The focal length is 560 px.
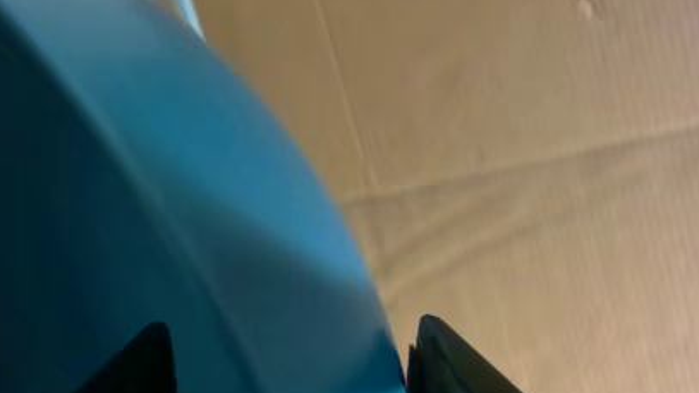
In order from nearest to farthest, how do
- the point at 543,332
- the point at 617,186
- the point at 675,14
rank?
the point at 675,14 → the point at 617,186 → the point at 543,332

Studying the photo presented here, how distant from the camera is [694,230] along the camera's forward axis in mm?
460

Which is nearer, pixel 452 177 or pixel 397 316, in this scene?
pixel 452 177

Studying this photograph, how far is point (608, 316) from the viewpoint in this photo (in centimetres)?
49.1

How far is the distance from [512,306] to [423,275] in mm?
78

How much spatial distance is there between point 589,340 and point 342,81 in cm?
30.1

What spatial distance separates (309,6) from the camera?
0.46 metres

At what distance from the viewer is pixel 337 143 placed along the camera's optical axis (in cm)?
49.1

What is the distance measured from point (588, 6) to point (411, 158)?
0.18 meters

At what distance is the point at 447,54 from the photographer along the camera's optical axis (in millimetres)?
457

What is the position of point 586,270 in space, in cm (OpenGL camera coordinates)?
(19.1, -5.9, -48.4)

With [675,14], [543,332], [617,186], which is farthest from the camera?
[543,332]

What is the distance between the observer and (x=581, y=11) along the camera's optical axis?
1.417 ft

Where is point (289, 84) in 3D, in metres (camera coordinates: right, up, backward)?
(-0.054, 0.099, -0.484)

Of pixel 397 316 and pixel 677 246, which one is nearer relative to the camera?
pixel 677 246

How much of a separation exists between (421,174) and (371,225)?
0.212 feet

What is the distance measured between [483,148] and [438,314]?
155 millimetres

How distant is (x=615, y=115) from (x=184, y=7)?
336 millimetres

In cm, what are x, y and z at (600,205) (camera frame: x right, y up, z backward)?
(19.7, -0.6, -46.8)

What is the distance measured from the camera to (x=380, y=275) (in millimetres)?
518

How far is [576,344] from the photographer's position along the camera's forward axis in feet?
1.65

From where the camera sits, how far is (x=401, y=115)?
47.6 cm
